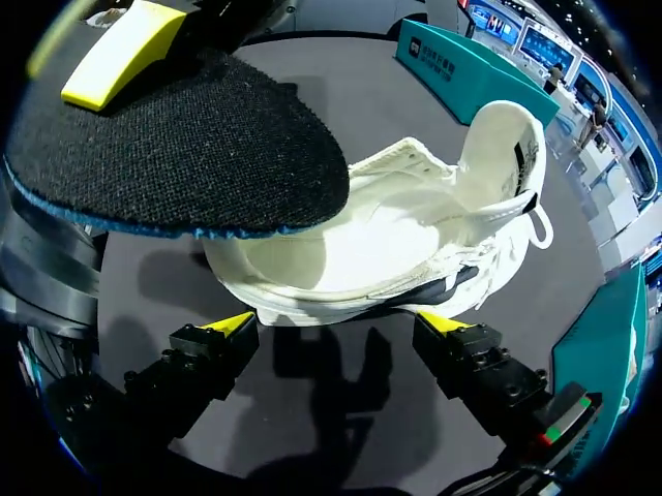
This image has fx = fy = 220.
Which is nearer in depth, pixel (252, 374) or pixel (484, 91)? pixel (252, 374)
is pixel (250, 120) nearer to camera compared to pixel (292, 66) yes
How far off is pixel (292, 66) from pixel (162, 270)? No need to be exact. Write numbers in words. fifty centimetres
